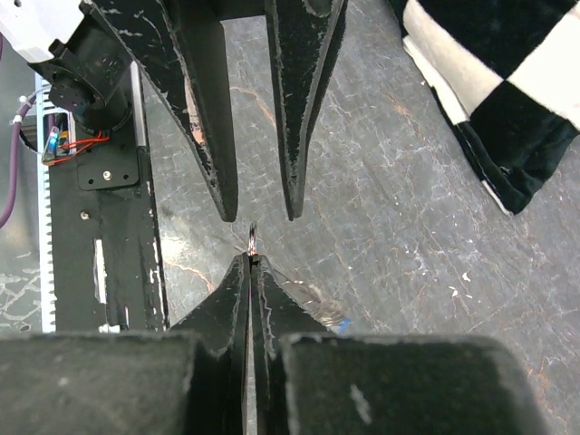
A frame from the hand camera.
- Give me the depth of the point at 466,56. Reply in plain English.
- 47.5 cm from the camera.
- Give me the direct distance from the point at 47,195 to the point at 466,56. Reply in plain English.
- Just about 51.3 cm.
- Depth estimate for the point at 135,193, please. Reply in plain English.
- Roughly 44.5 cm from the viewpoint.
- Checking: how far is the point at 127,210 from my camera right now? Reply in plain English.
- 43.8 cm.
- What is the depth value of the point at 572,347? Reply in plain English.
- That's 48.1 cm.
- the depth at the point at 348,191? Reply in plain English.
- The camera is 49.0 cm from the point at 348,191.
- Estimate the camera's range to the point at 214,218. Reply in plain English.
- The depth is 45.4 cm.
